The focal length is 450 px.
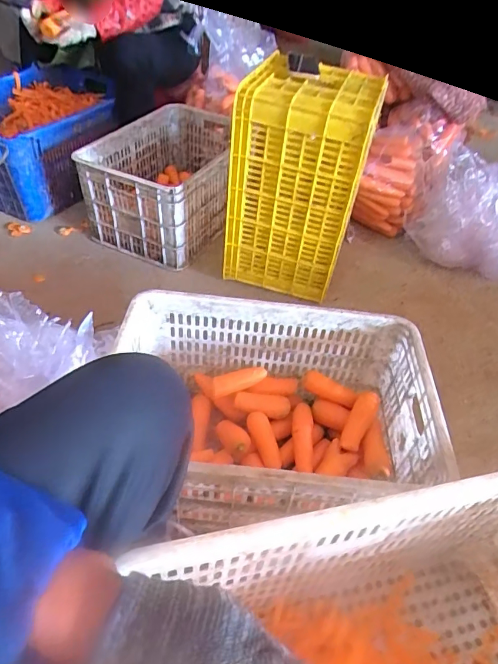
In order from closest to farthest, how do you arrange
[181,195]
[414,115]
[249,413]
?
[249,413] → [181,195] → [414,115]

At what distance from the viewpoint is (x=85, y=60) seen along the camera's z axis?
1.548 m

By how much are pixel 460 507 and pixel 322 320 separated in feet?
1.269

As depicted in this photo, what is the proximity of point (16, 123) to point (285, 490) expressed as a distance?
1.723 m

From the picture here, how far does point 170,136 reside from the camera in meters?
1.522

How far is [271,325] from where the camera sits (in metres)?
0.857

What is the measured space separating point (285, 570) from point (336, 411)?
0.395 metres

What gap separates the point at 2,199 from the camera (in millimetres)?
1430

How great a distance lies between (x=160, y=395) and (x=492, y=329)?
1.163m

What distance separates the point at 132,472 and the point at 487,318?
4.026ft

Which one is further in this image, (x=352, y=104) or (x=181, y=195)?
(x=181, y=195)

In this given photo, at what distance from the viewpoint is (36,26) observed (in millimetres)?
1658

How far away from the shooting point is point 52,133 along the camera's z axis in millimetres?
1305

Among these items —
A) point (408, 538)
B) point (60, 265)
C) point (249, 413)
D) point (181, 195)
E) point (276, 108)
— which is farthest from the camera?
point (60, 265)

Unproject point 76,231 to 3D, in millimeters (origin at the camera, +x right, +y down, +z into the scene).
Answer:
(-547, -318, 1417)

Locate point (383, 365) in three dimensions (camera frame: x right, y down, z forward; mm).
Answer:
(276, 69, 918)

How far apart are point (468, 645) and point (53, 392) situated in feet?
2.427

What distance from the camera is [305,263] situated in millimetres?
1171

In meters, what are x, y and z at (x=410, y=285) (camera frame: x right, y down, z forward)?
(0.500, -0.145, 1.384)

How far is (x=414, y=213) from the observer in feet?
4.885

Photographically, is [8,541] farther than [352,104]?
No

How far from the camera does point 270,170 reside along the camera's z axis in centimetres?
102.9

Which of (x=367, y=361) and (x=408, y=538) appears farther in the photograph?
(x=367, y=361)
